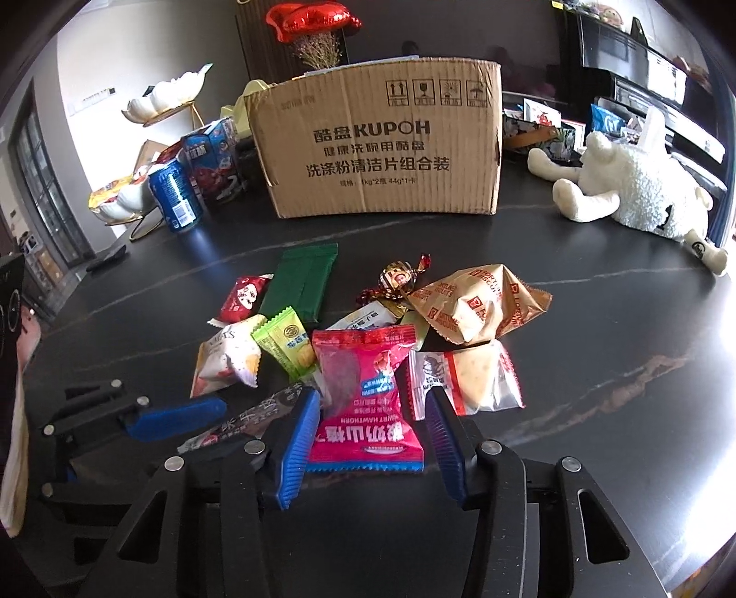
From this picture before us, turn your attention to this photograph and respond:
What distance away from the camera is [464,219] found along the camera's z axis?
0.258 metres

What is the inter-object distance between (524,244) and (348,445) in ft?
0.720

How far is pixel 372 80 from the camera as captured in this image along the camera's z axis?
0.545ft

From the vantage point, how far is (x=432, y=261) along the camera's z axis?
22.0cm

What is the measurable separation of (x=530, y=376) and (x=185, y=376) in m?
0.235

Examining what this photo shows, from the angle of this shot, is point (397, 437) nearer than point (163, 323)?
Yes

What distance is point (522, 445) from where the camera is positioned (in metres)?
0.120

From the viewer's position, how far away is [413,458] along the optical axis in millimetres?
118

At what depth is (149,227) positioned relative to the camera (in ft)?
1.411

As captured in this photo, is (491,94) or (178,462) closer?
(178,462)

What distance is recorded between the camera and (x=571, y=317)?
6.50 inches

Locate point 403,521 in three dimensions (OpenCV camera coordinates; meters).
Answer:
(0.014, 0.095, 0.106)

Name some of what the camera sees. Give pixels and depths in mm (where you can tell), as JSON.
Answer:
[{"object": "pink hawthorn packet", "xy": [364, 405], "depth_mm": 122}, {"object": "white plush toy", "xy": [644, 189]}, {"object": "orange biscuit bag", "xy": [474, 308], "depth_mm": 140}, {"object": "blue can", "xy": [175, 196], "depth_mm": 316}]

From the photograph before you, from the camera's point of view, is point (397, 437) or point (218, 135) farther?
point (218, 135)

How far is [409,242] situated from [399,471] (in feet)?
0.607

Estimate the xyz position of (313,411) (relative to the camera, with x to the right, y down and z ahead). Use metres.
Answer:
(-0.023, 0.038, 0.107)

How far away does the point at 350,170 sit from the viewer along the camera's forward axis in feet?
0.785

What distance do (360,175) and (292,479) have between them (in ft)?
0.811
